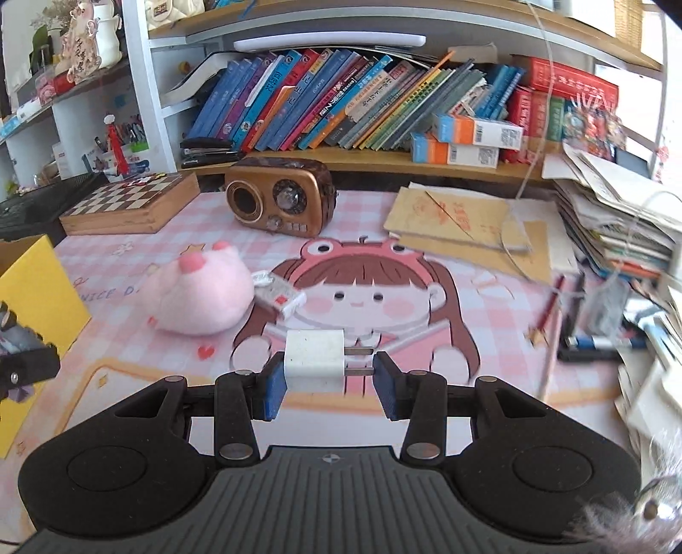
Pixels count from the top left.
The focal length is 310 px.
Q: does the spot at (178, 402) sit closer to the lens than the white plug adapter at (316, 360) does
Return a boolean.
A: True
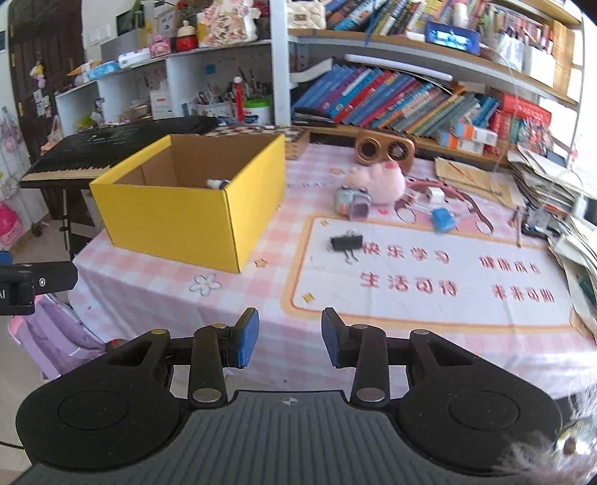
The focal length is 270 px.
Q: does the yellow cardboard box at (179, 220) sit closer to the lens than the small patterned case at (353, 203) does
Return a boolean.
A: True
